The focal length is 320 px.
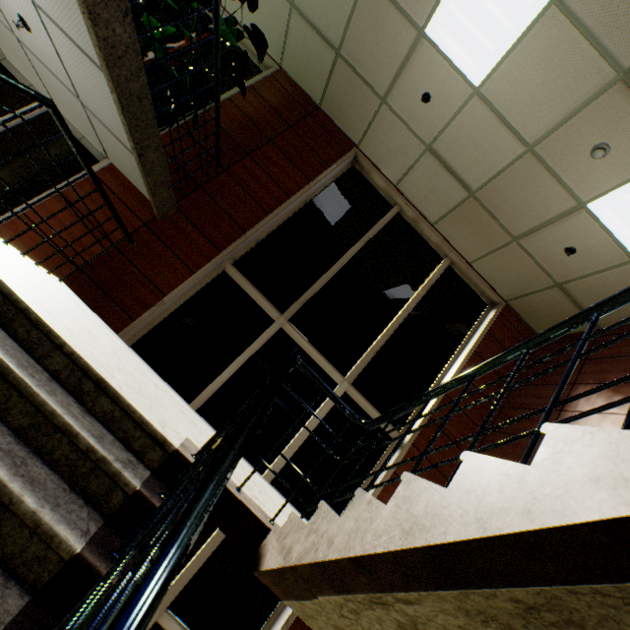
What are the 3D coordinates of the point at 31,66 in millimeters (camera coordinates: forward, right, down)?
(3914, -3529, -3088)

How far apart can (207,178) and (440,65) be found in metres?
3.55

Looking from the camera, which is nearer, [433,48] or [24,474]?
[24,474]

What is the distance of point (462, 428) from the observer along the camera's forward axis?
5.09 metres

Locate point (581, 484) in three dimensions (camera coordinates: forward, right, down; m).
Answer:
(0.86, 0.73, 0.46)

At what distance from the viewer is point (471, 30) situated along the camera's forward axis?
143 inches

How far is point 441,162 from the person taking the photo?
4.96m

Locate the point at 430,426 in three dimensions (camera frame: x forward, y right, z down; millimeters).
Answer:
(4945, 1816, 1754)

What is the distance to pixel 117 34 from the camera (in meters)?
2.25

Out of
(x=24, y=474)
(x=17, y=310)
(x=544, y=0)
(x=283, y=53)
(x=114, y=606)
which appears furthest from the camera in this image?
(x=283, y=53)

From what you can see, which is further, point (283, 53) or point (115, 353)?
point (283, 53)

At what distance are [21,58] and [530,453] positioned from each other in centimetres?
648

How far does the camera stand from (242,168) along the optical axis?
16.6ft

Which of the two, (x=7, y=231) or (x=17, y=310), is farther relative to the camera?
(x=7, y=231)

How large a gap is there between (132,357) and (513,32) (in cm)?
543

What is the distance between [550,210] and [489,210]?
31.8 inches

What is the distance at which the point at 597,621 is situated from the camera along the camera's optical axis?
0.92 meters

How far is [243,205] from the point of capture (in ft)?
16.1

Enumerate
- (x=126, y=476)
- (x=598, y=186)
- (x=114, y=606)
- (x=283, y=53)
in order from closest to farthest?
(x=114, y=606)
(x=126, y=476)
(x=598, y=186)
(x=283, y=53)

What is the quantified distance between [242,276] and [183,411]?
7.49 ft

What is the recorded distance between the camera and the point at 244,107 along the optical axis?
5336mm

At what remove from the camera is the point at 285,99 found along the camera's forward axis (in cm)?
561

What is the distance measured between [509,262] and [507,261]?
3 cm
